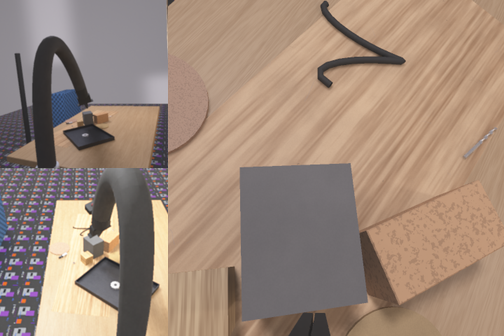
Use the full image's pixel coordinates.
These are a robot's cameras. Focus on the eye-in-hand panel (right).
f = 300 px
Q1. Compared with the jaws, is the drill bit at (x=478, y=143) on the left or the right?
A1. right

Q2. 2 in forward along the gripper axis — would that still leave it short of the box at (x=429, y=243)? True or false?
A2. true

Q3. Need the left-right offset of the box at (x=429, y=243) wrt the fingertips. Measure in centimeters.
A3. 6.4 cm right

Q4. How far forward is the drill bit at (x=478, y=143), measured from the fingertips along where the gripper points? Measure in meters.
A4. 0.186 m

